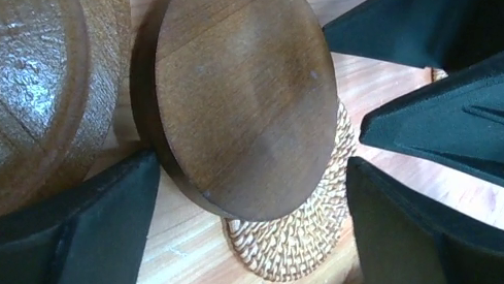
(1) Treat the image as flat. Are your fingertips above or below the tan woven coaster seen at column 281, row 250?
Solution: above
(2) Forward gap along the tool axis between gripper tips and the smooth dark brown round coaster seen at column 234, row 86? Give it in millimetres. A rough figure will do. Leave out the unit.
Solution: 23
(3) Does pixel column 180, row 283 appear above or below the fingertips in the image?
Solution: below
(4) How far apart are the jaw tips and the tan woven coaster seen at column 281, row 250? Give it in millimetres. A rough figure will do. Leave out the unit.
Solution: 83
